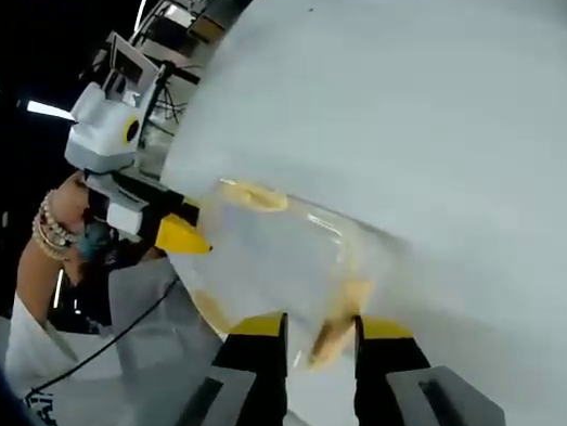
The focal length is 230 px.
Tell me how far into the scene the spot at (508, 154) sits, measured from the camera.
It's 10.4 cm away.
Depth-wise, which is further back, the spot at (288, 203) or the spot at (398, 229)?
It would be the spot at (288, 203).
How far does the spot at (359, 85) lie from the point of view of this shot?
I'd estimate 21.2 cm.
